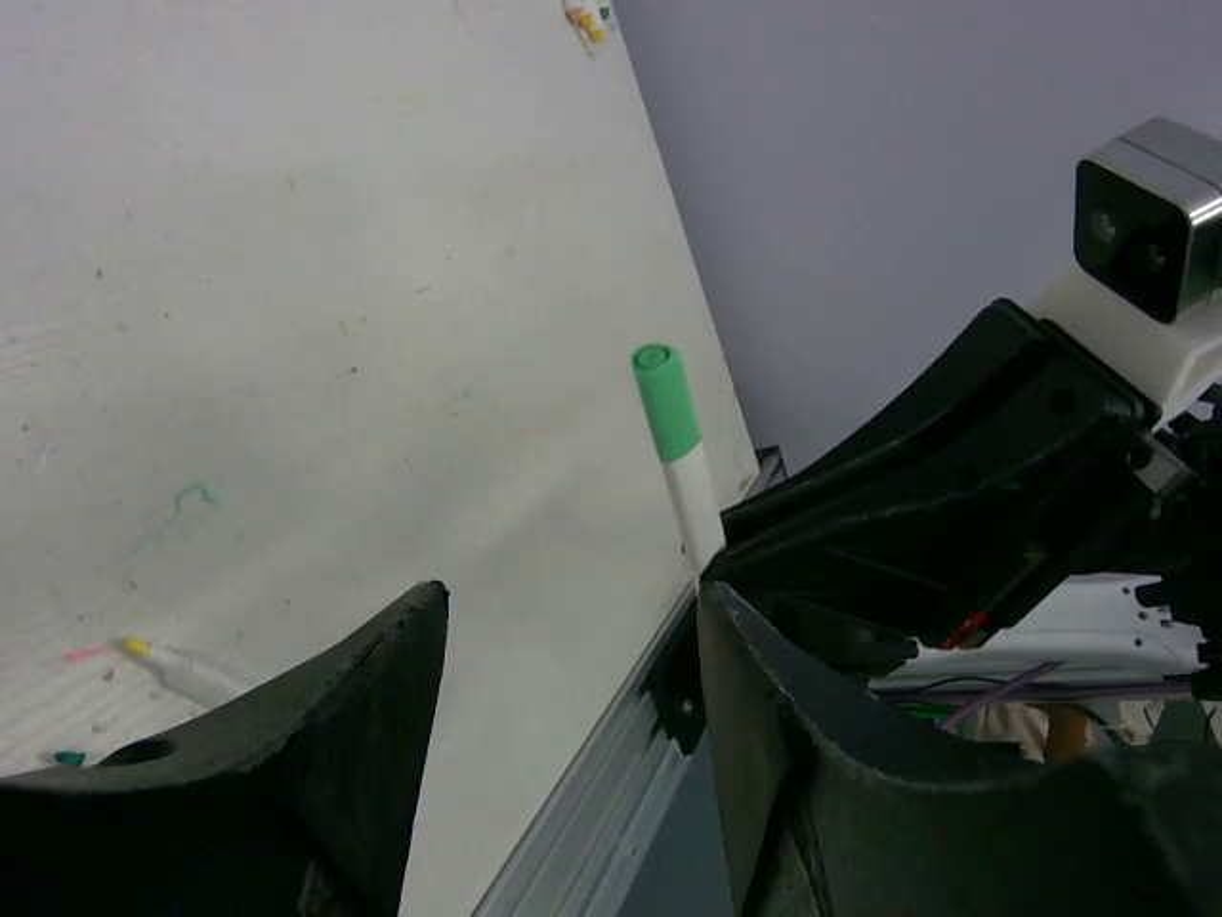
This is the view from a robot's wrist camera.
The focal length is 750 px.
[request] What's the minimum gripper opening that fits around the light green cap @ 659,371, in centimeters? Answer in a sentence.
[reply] My estimate is 1.2 centimeters.
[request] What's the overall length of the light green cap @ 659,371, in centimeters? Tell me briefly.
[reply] 3.0 centimeters, roughly.
